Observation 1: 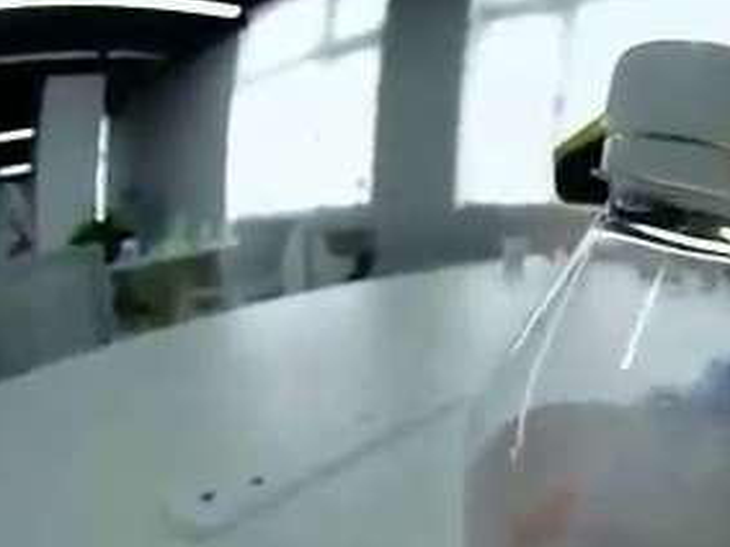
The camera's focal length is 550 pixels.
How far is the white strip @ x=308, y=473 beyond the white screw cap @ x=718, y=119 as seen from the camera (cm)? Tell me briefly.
Roughly 26.8 centimeters.
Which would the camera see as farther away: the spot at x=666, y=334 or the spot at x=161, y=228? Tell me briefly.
Farther: the spot at x=161, y=228
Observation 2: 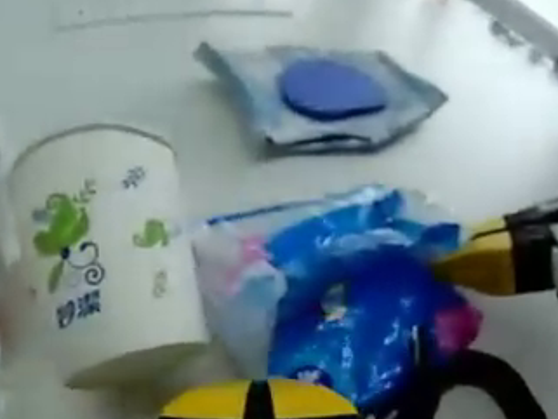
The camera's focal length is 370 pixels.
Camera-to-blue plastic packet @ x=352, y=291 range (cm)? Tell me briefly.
Approximately 15.9 centimeters.
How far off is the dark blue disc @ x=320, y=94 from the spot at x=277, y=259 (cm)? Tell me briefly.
Roughly 16.9 centimeters in a straight line.
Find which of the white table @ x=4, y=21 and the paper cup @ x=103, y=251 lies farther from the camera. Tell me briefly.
The white table sits farther back.
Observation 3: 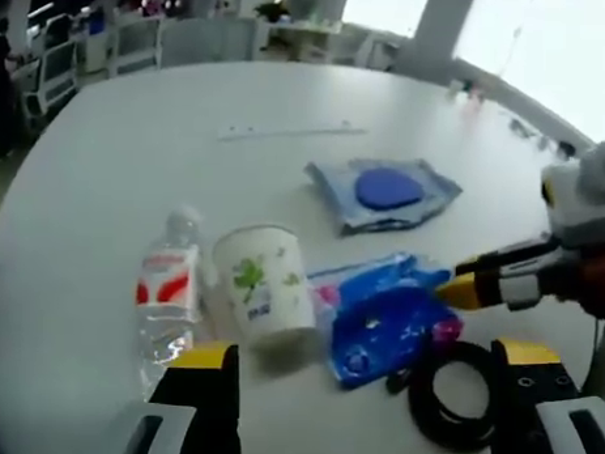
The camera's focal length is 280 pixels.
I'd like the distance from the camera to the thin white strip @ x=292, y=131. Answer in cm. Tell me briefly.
It's roughly 47.5 centimeters from the lens.
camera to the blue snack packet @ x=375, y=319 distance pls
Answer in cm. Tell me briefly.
Somewhere near 21.8 centimeters.
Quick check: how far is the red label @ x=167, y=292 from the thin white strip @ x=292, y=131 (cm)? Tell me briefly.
Roughly 37.9 centimeters.
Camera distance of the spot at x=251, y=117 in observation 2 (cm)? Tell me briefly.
It's roughly 23.7 centimeters from the lens.
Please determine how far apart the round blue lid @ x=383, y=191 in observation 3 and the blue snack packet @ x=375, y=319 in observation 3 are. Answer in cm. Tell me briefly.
I get 19.1 centimeters.
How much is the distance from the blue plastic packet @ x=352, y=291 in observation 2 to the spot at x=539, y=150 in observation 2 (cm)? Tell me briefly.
They're about 42.6 centimeters apart.
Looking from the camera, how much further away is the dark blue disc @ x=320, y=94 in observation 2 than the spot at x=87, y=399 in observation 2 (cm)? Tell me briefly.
Something like 16.3 centimeters.
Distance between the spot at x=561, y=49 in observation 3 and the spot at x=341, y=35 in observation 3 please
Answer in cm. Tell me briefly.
That's roughly 219.1 centimeters.
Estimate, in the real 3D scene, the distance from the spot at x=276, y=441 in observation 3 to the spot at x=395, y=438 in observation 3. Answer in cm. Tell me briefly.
About 8.8 centimeters apart.
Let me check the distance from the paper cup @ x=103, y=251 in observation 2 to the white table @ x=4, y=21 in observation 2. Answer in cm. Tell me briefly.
The distance is about 38.9 centimeters.
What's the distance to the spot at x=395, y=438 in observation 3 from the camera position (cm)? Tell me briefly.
Roughly 15.5 centimeters from the viewpoint.
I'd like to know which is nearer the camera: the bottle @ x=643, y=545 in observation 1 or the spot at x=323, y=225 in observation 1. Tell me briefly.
That's the bottle @ x=643, y=545 in observation 1.
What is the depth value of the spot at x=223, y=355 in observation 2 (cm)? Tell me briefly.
Its depth is about 14.4 centimeters.
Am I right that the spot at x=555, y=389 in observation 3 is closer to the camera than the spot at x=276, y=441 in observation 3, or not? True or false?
True.
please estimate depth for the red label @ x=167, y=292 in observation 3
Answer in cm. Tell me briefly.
Roughly 16.7 centimeters from the viewpoint.
